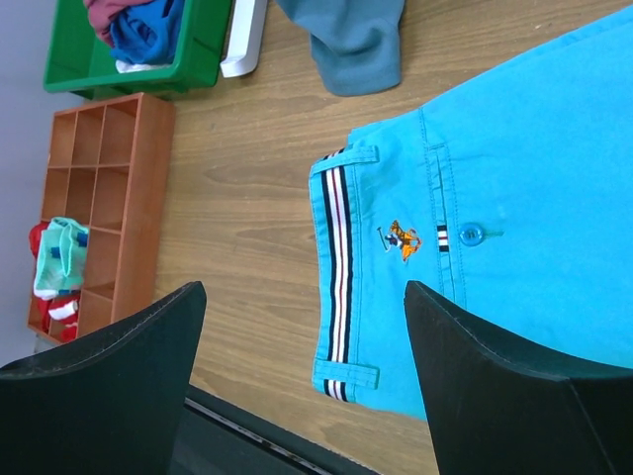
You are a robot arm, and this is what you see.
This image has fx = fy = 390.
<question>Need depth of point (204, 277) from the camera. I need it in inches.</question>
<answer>Point (204, 277) sits about 17.8 in away.</answer>
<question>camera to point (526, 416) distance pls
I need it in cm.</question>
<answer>Estimated at 6.1 cm.</answer>
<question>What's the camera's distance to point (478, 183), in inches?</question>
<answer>Its depth is about 10.3 in.</answer>
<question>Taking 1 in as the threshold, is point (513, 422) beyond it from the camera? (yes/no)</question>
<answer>Yes.</answer>
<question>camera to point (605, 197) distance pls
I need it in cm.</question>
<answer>About 22.1 cm.</answer>
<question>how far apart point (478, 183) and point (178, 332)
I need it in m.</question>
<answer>They're about 0.218 m apart.</answer>
